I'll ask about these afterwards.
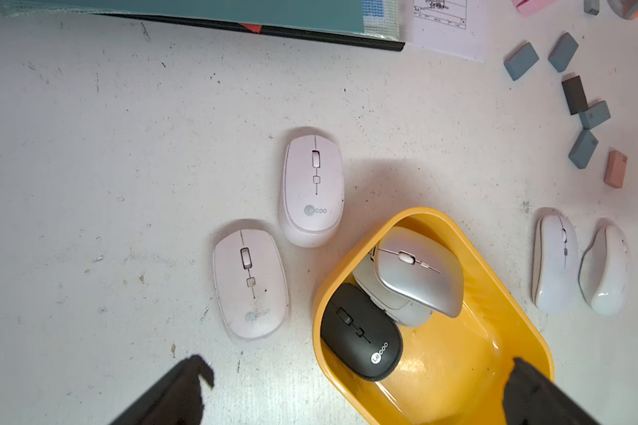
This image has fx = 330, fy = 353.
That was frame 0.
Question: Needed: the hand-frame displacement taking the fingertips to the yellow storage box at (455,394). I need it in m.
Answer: 0.115 to the right; 0.262 down; 0.170 forward

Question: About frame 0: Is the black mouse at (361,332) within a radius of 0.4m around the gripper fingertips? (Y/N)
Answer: Y

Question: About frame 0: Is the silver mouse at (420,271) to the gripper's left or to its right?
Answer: right

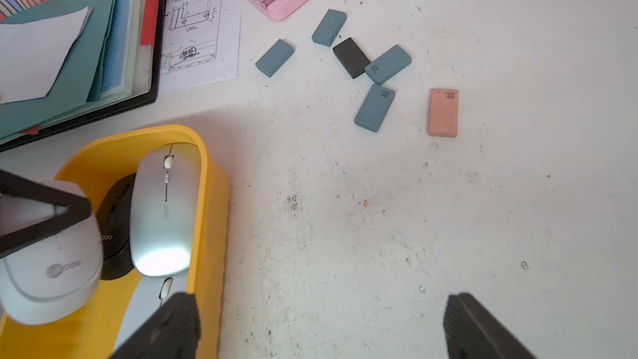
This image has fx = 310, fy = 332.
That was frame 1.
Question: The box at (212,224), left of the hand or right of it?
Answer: left

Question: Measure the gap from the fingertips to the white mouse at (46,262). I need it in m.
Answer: 0.259

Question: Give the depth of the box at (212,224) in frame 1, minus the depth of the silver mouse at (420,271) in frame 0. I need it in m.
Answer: -0.040

